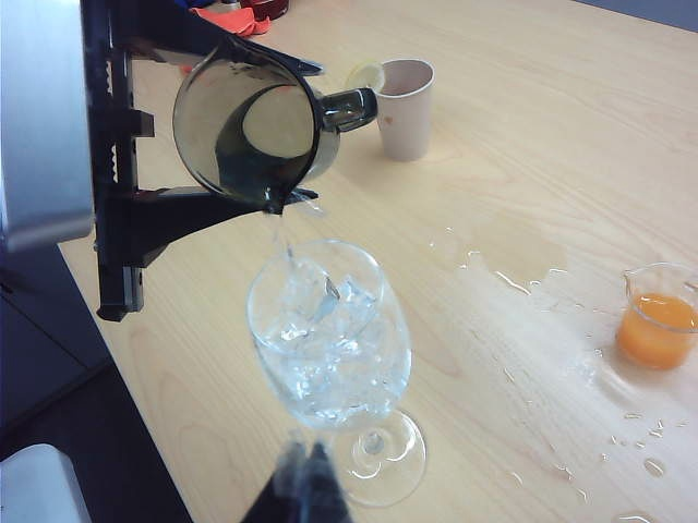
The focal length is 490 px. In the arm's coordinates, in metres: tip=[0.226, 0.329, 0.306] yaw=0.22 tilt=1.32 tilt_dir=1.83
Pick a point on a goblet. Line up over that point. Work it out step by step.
Goblet: at (328, 339)
Where the gripper would land: below the picture
Gap right in the picture: about -0.024 m
Gap up in the picture: about 0.101 m
Picture right, in the arm's axes = (cos(yaw), sin(yaw)) = (cos(0.22), sin(0.22)) = (0.976, 0.218)
Picture up, in the arm's axes = (-sin(yaw), cos(yaw)) = (-0.218, 0.976)
Move = gap right * picture right + gap up * picture up = -0.024 * (0.976, 0.218) + 0.101 * (-0.218, 0.976) = (-0.045, 0.093) m
New position = tip + move = (0.226, 0.329) + (-0.045, 0.093) = (0.181, 0.422) m
Length of the move = sqrt((-0.045)^2 + 0.093^2) = 0.103 m
Already lined up (within 0.02 m)? 0.103 >= 0.02, so no
